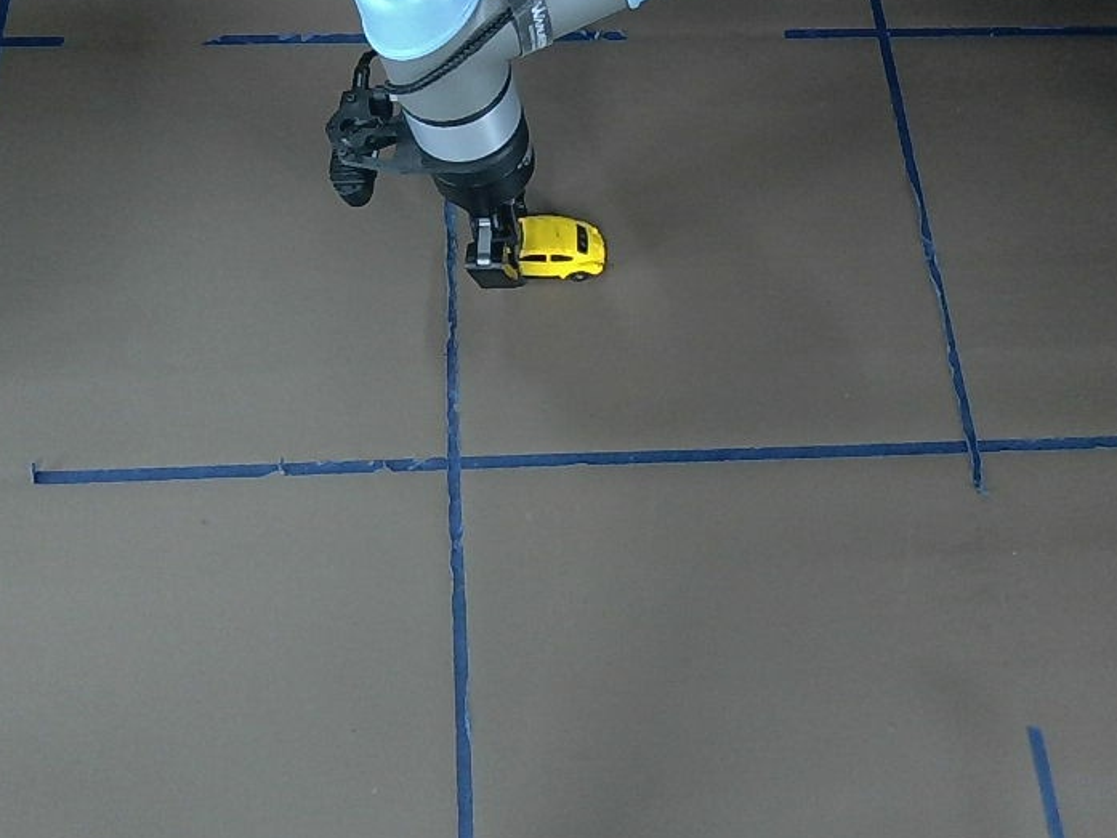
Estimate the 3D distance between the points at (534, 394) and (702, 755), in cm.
28.4
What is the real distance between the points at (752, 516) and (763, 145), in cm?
33.5
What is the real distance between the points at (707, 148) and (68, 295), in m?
0.543
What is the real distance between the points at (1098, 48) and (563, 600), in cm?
71.1
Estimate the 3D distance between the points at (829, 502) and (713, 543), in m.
0.097
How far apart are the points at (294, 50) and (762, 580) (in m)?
0.597
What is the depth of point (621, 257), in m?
0.915
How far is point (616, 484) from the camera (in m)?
0.833
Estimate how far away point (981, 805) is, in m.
0.747
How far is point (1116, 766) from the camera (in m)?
0.762
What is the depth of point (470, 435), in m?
0.843
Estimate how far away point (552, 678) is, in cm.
77.3
